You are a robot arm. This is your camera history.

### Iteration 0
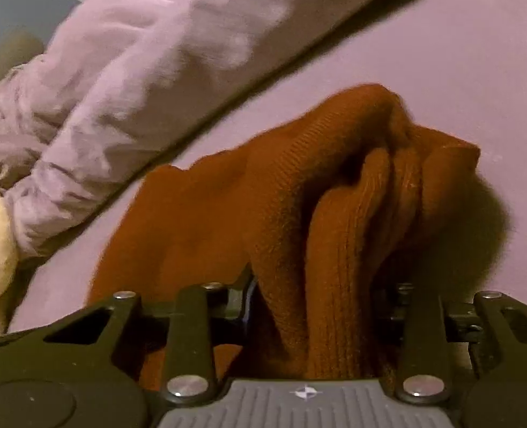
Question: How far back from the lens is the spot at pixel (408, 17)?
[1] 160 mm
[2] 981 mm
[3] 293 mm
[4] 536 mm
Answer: 3


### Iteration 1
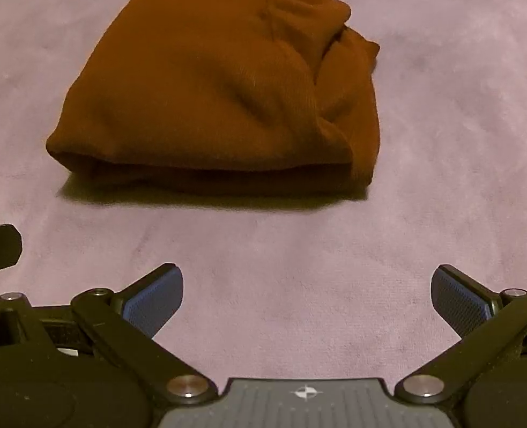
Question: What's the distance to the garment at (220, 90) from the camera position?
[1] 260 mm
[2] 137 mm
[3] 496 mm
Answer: 1

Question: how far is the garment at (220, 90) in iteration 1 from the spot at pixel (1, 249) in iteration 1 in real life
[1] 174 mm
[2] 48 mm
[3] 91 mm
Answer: 1

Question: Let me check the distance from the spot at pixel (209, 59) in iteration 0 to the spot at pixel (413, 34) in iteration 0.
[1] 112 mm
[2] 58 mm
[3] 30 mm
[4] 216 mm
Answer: 4

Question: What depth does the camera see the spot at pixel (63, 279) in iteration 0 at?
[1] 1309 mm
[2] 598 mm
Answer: 2

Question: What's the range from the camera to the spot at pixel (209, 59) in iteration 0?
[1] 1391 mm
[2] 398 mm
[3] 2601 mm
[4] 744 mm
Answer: 2

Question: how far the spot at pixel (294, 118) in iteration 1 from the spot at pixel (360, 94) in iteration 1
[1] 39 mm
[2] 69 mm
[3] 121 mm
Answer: 2

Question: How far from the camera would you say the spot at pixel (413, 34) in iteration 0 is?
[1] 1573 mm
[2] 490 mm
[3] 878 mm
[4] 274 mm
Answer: 4

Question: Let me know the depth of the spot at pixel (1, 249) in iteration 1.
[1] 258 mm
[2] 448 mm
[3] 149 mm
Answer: 3

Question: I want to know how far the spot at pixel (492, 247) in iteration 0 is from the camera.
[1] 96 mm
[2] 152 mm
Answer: 2

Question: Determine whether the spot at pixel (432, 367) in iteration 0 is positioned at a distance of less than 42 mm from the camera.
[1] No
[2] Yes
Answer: 1

